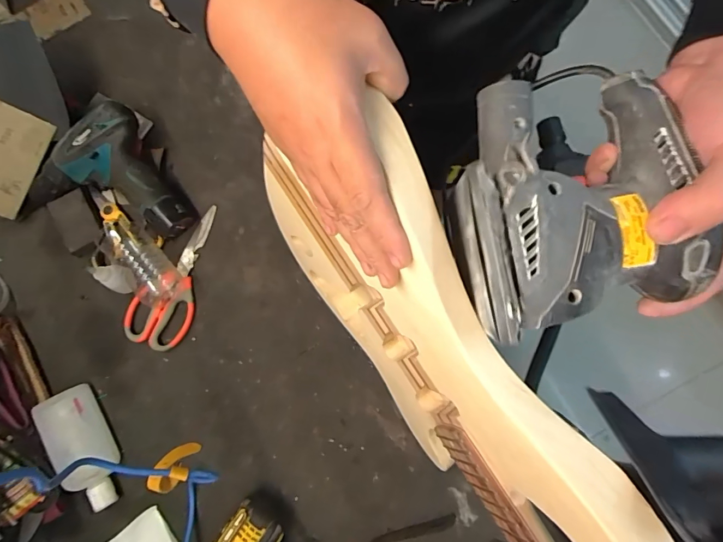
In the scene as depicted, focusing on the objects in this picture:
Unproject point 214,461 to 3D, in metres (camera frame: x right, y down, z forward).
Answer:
(-0.179, 0.232, 0.498)

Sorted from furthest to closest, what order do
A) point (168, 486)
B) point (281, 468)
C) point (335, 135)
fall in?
point (281, 468) > point (168, 486) > point (335, 135)

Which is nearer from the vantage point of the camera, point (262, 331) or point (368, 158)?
point (368, 158)

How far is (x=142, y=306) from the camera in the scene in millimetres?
547

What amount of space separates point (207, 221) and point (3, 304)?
286 millimetres

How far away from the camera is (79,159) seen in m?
0.54

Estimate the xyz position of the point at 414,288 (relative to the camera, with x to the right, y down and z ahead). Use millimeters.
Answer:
(38, 12, 286)

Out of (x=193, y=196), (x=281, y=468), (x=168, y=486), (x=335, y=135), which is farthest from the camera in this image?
(x=193, y=196)

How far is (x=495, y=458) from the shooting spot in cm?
31.4

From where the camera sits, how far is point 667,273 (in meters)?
0.26

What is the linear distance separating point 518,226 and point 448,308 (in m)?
0.07

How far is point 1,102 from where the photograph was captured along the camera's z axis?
53.0 centimetres

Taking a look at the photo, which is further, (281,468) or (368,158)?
(281,468)

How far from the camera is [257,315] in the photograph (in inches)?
21.51

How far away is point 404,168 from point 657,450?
24.6cm

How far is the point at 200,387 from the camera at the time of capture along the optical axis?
0.53 meters

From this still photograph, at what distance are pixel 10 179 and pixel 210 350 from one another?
349mm

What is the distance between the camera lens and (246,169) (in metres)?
0.58

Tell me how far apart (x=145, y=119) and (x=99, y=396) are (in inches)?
15.52

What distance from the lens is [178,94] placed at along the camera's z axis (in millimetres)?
620

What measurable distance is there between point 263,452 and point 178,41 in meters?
0.61

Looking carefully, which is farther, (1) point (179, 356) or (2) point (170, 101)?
(2) point (170, 101)

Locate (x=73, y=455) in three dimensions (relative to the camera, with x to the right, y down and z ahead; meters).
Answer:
(-0.340, 0.218, 0.482)
